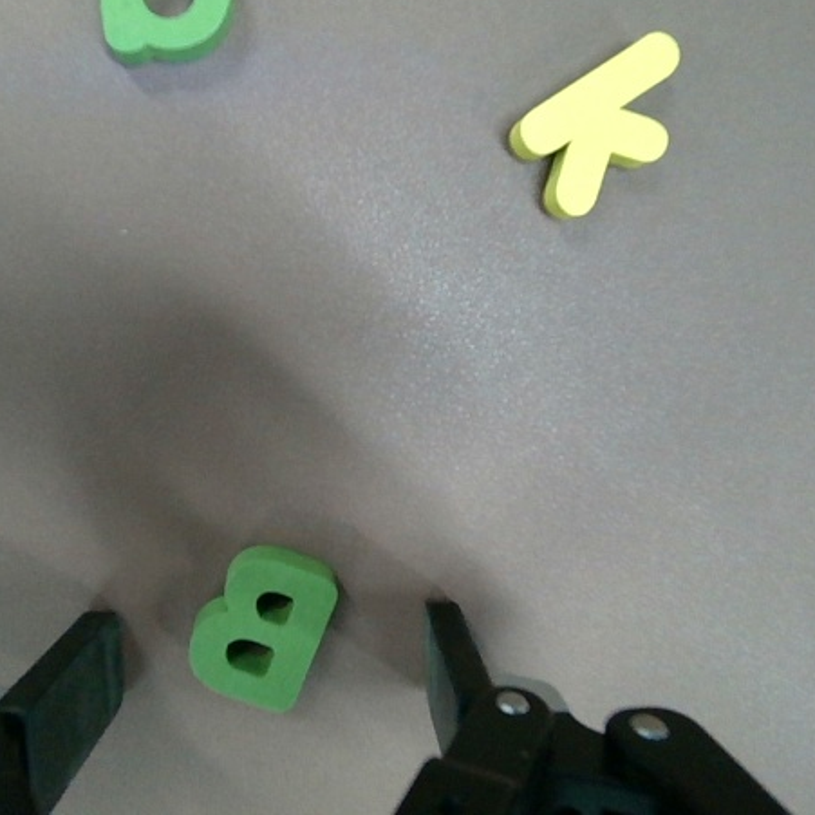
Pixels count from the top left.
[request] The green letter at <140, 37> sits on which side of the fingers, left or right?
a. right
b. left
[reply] b
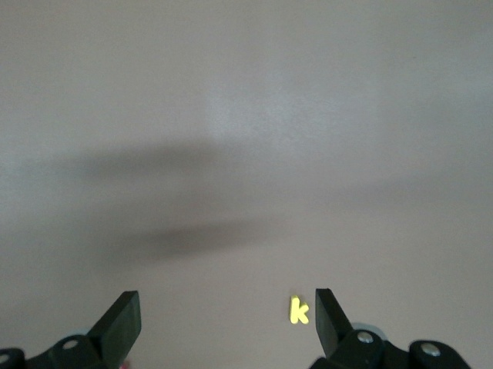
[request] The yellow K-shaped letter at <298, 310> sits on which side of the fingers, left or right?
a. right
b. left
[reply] a
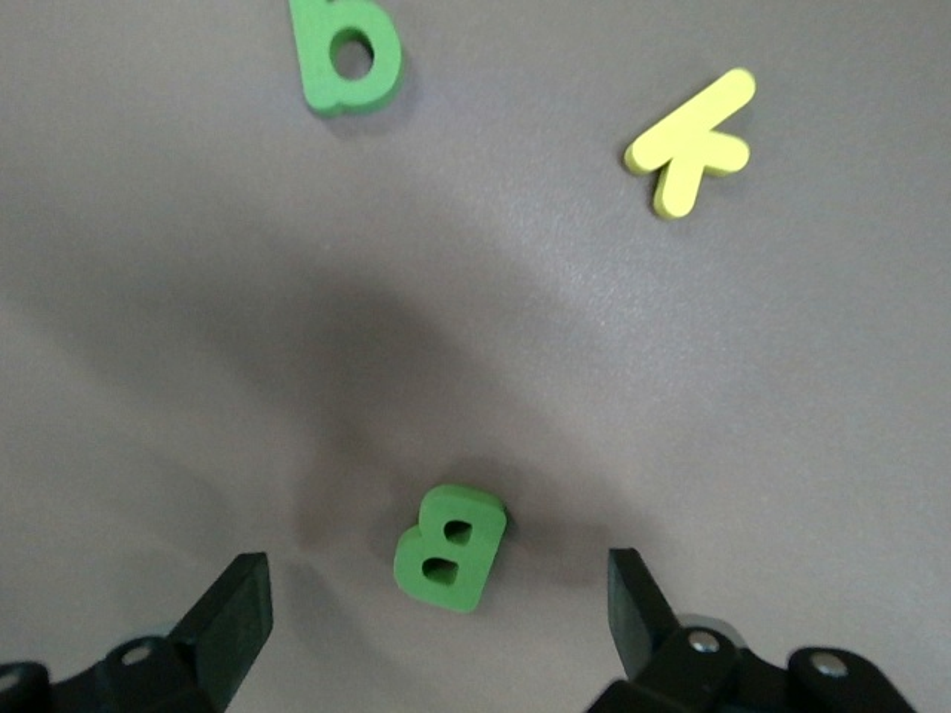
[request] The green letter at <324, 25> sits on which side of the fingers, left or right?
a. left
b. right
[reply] a
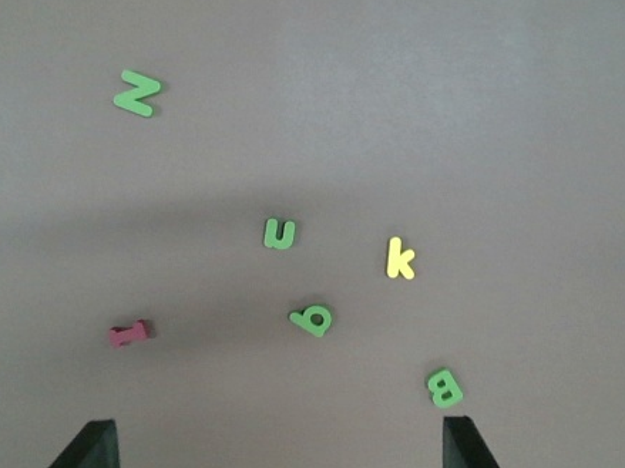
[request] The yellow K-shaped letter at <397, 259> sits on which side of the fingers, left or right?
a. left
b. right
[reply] b
